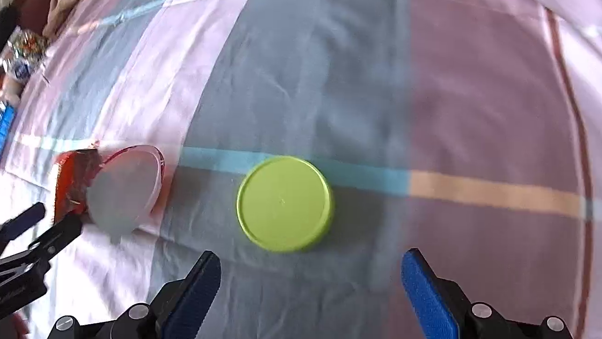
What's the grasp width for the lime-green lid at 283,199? About 5.5 centimetres.
